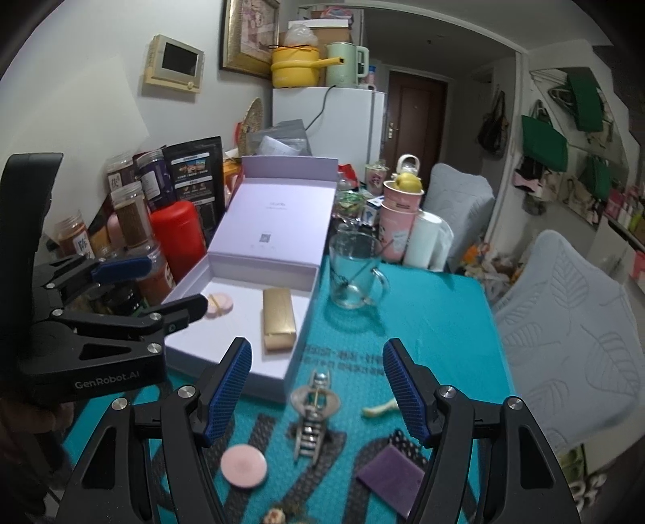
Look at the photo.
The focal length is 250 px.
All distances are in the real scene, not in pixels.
The spot at pixel (360, 149) and the spot at pixel (452, 392) are 1113 millimetres apart.
Ranking the spot at pixel (290, 190) and the spot at pixel (452, 392) by depth, the farther comes out as the spot at pixel (290, 190).
Measured from the camera, the spot at pixel (448, 95) is 2521 millimetres away.
Comparing how far the spot at pixel (360, 149) and the spot at pixel (216, 345) are from the camera, the farther is the spot at pixel (360, 149).
